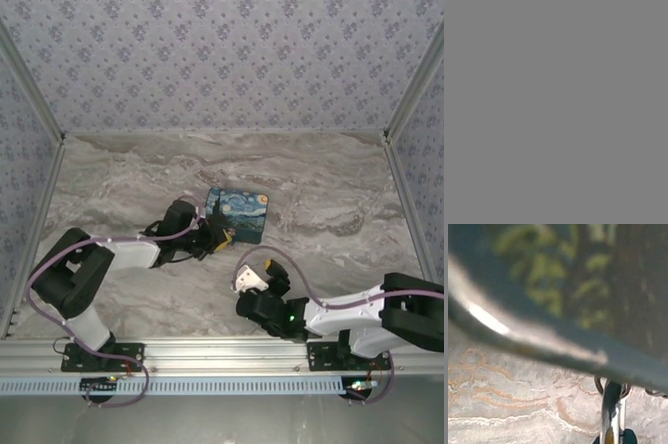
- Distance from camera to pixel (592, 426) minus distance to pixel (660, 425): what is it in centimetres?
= -8.6
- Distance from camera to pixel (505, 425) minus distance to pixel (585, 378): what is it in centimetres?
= -3.6
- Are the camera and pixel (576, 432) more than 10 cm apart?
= yes
